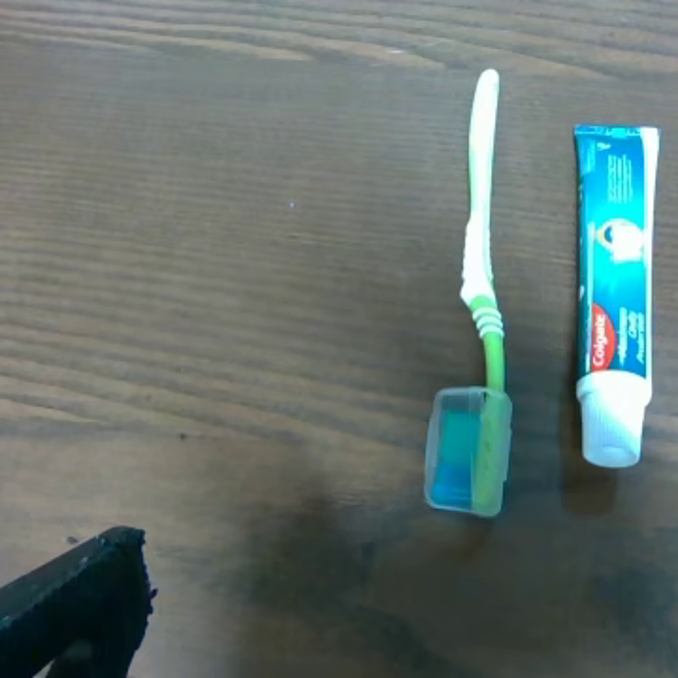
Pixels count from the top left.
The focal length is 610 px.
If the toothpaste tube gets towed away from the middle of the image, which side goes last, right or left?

left

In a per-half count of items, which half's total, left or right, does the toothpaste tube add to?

right

